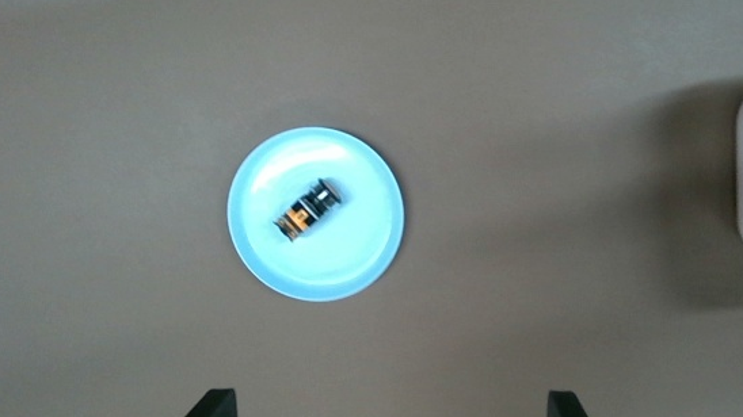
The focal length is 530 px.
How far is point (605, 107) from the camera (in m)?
0.563
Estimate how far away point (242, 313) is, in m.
0.586
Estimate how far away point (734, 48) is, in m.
0.557
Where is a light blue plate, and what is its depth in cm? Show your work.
Pixel: (345, 252)
Edge pixels: (228, 214), (403, 214)
Span in the image = 403 - 228 = 175 px
Real span ≈ 18.5 cm
Depth = focal length × real span / span in the image = 530 × 18.5 / 175 = 56.0 cm
